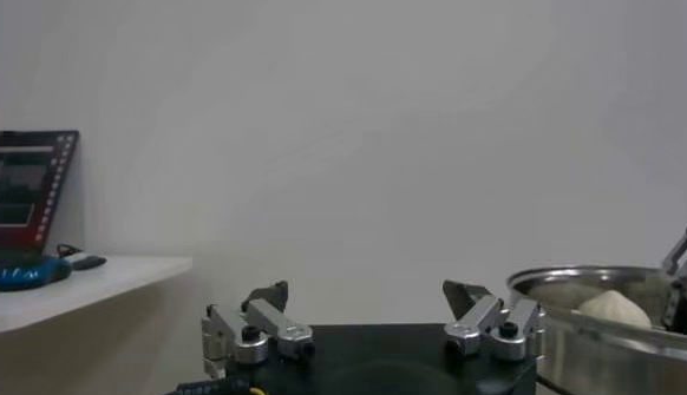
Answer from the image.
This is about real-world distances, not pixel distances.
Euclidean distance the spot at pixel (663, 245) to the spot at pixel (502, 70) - 0.407 m
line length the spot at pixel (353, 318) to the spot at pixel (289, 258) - 0.156 m
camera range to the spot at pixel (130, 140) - 0.719 m
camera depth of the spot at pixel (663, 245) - 0.648 m
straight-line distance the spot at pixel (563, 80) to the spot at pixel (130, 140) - 0.781 m
